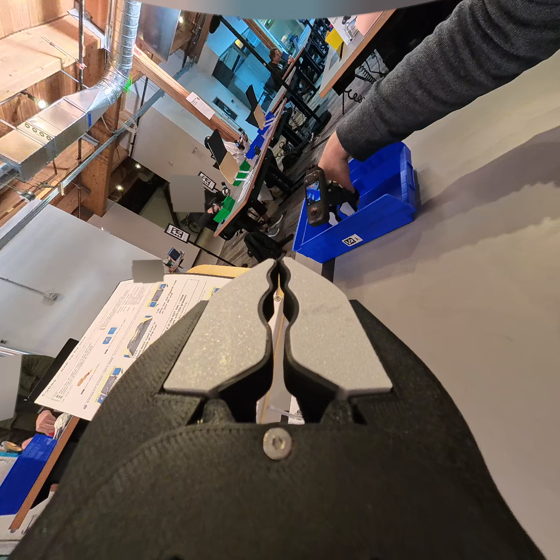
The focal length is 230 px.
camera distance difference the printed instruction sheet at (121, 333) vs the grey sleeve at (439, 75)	0.14 m.
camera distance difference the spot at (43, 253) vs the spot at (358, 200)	3.03 m.
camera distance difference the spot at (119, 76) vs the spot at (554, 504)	3.14 m.
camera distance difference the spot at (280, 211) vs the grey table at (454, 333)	3.15 m.
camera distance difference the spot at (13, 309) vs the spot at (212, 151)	0.83 m.
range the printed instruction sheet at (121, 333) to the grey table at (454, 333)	0.58 m.
